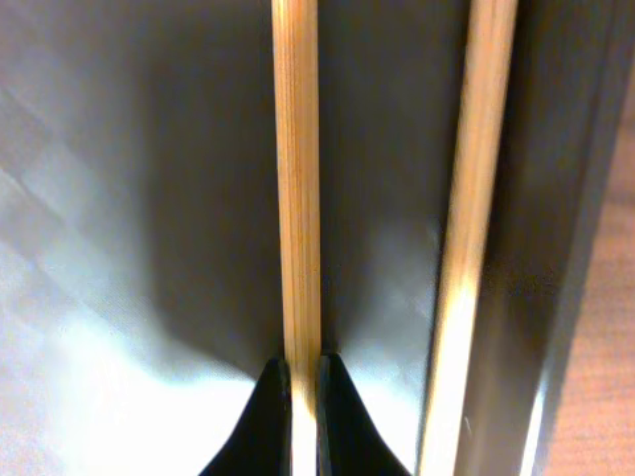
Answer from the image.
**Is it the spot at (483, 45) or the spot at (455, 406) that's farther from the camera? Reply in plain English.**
The spot at (455, 406), I'd say.

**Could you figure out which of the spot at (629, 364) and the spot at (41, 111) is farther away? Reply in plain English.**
My answer is the spot at (629, 364).

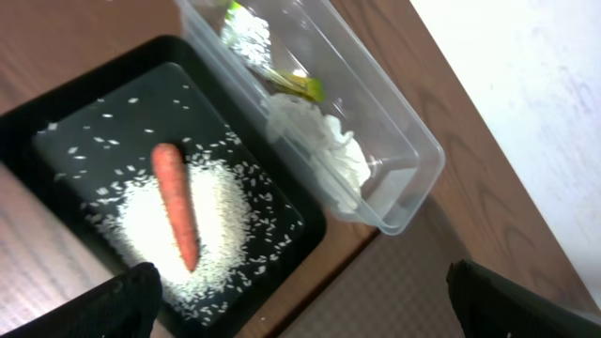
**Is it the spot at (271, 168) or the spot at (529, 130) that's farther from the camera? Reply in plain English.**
The spot at (529, 130), I'd say.

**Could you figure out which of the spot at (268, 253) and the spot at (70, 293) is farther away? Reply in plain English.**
My answer is the spot at (268, 253).

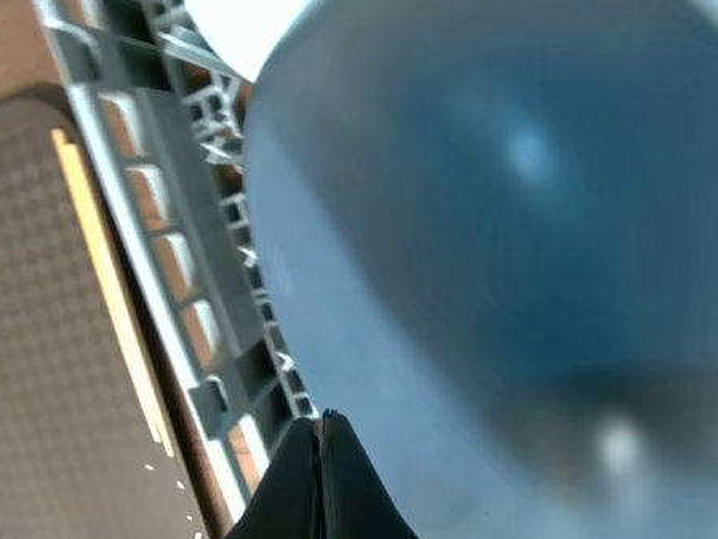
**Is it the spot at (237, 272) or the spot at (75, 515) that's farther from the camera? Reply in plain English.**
The spot at (75, 515), I'd say.

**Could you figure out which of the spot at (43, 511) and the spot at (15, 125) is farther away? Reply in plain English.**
My answer is the spot at (43, 511).

